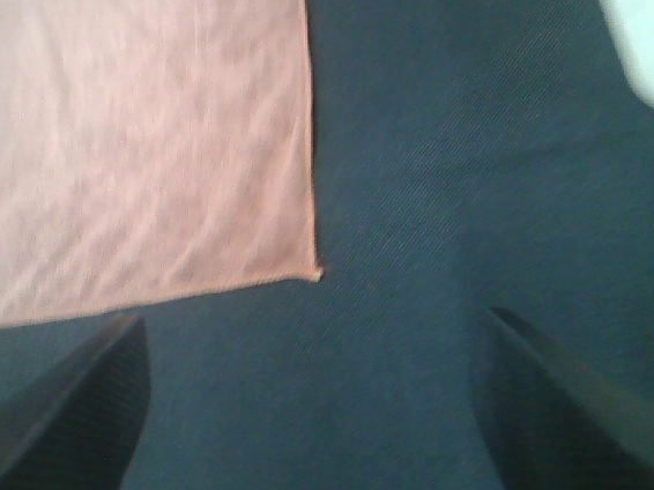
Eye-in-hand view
Q: Please tell me the depth of the white box at (640,6) as seen from the camera.
A: Depth: 31 centimetres.
Q: Is the towel at (121,133) still farther away than 18 centimetres along the line the tool tip is pointing?
A: yes
Q: Sideways distance, fingertips to the towel at (121,133)?
A: 12 centimetres to the left to line up with the towel at (121,133).
Q: need to line the fingers up with the white box at (640,6), which way, left or right?
A: Pretty sure it's right.
Q: image from the wrist: is it up or down to get on the white box at (640,6)
A: Shift up, then it points at the white box at (640,6).
